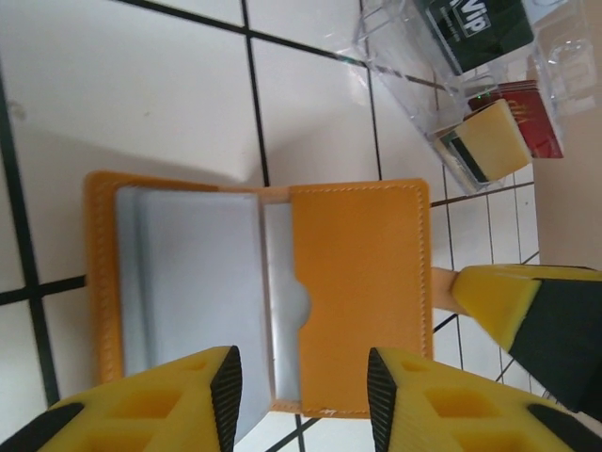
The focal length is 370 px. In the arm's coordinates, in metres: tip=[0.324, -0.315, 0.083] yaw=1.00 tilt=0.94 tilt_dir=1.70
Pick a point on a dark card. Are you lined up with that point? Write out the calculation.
Dark card: pixel (475, 28)
Where the gripper would land, going straight down: (197, 335)
Error right in the image ≈ 0.183 m
Error up in the image ≈ 0.182 m
Image right, in the arm's axes = (cos(yaw), sin(yaw)) = (cos(1.00), sin(1.00)) = (0.540, 0.841)
Image up, in the arm's axes = (-sin(yaw), cos(yaw)) = (-0.841, 0.540)
Move = error right × image right + error up × image up = 0.183 × (0.540, 0.841) + 0.182 × (-0.841, 0.540) = (-0.054, 0.252) m
Target = tip + move = (0.324, -0.315) + (-0.054, 0.252) = (0.270, -0.063) m
Distance to move = √((-0.054)² + 0.252²) = 0.258 m
Lined up (within 0.02 m)? 0.258 ≥ 0.02, so no
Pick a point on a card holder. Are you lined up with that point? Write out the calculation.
Card holder: pixel (362, 282)
Where the gripper would land, going straight down: (197, 335)
Error right in the image ≈ 0.063 m
Error up in the image ≈ 0.017 m
Image right, in the arm's axes = (cos(yaw), sin(yaw)) = (cos(1.00), sin(1.00)) = (0.540, 0.841)
Image up, in the arm's axes = (-sin(yaw), cos(yaw)) = (-0.841, 0.540)
Move = error right × image right + error up × image up = 0.063 × (0.540, 0.841) + 0.017 × (-0.841, 0.540) = (0.020, 0.062) m
Target = tip + move = (0.324, -0.315) + (0.020, 0.062) = (0.344, -0.253) m
Distance to move = √(0.020² + 0.062²) = 0.065 m
Lined up (within 0.02 m)? 0.065 ≥ 0.02, so no
